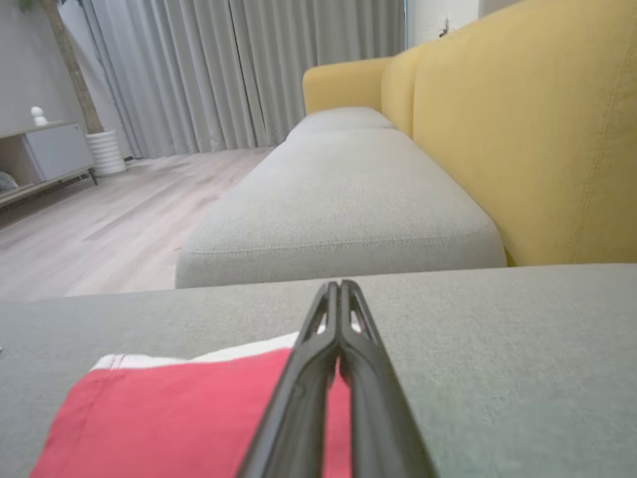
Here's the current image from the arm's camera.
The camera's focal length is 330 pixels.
(1) Which lies at a shorter distance from the camera: the spot at x=253, y=48 or the spot at x=478, y=106?
Solution: The spot at x=478, y=106
(2) Depth of the spot at x=278, y=174 from the viewer?
Solution: 82.9 cm
(3) closest to cam between the spot at x=401, y=121 and the spot at x=209, y=438?
Solution: The spot at x=209, y=438
(4) Determine whether the spot at x=218, y=151 or the spot at x=437, y=345 is closer to the camera.
Solution: The spot at x=437, y=345
